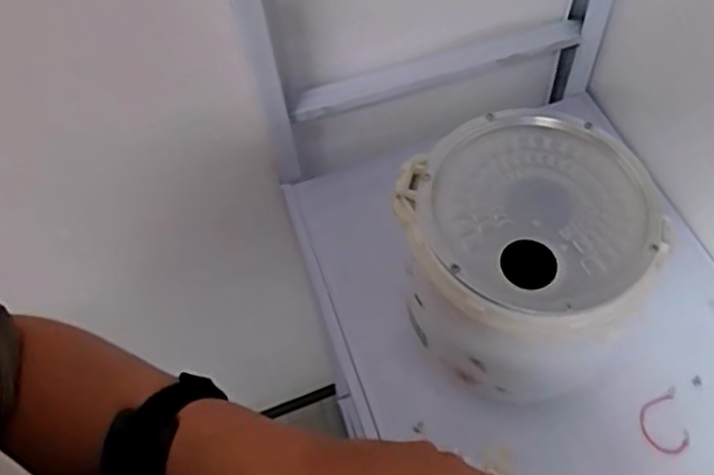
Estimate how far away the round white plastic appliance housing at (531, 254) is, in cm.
56.3
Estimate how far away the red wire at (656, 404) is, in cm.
59.8
